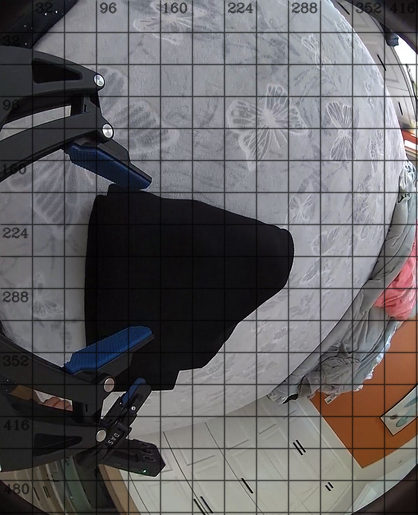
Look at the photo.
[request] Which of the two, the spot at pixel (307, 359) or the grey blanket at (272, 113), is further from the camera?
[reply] spot at pixel (307, 359)
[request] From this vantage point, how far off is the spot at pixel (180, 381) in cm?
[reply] 41.6
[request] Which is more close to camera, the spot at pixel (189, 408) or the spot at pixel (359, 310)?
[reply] spot at pixel (189, 408)
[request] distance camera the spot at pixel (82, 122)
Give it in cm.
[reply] 5.2
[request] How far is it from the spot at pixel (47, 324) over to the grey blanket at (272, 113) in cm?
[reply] 38.3
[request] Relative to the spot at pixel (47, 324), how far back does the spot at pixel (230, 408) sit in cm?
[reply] 75.1
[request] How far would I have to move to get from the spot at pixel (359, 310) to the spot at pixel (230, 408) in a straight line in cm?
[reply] 95.1
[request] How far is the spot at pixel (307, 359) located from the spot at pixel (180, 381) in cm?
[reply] 98.3
